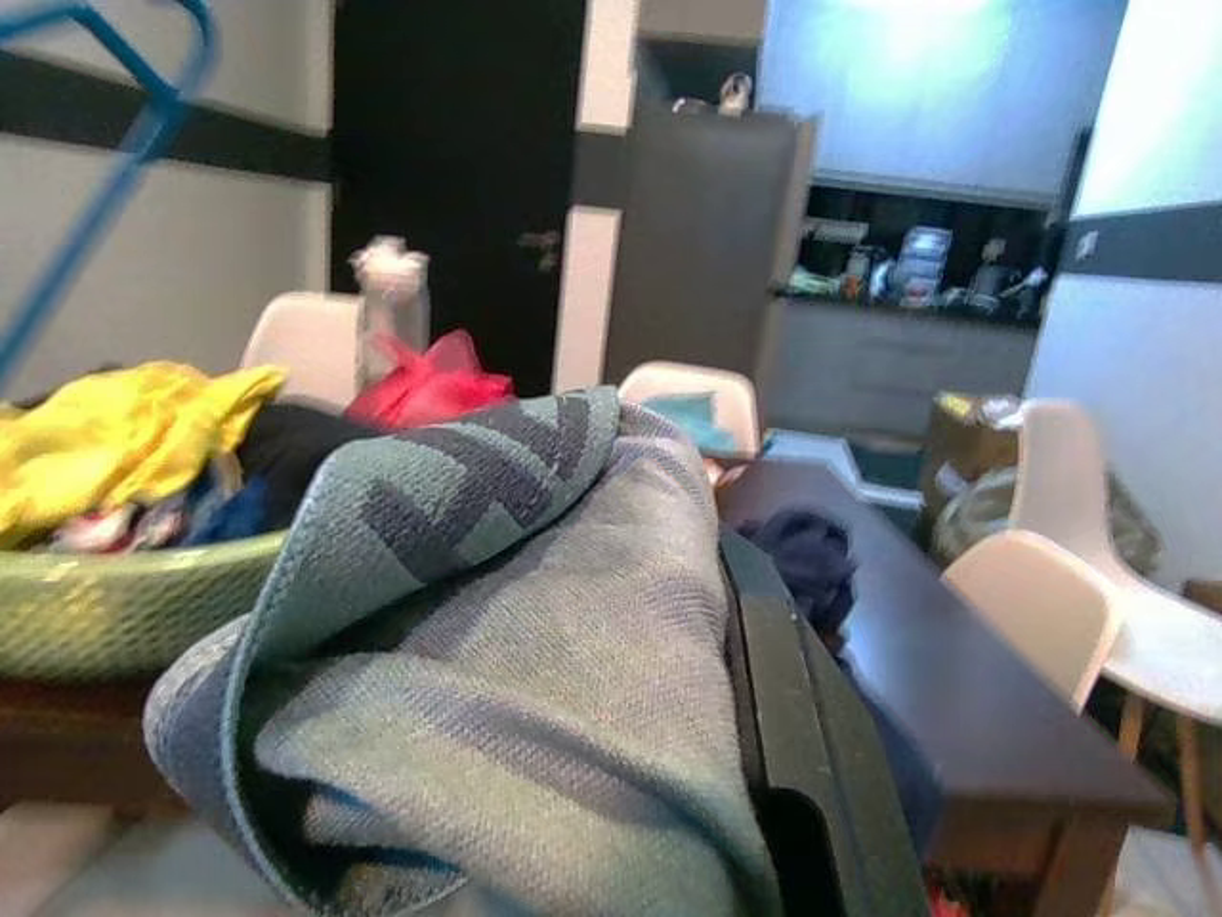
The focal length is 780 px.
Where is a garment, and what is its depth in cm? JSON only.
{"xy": [480, 652], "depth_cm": 7.1}
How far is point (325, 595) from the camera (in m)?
0.070
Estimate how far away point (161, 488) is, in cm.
48.1
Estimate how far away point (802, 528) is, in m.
0.577
